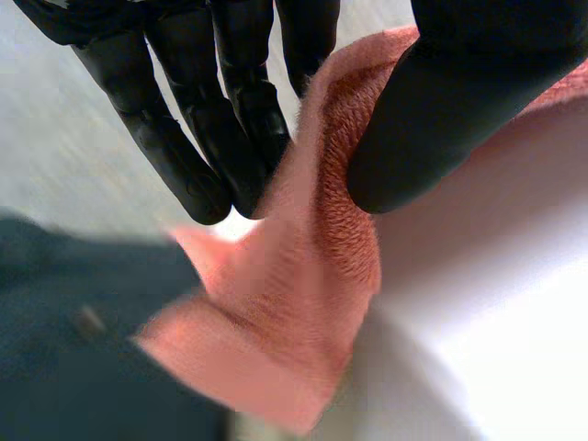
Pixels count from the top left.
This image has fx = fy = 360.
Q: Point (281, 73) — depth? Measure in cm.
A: 56 centimetres
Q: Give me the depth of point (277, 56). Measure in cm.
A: 55 centimetres
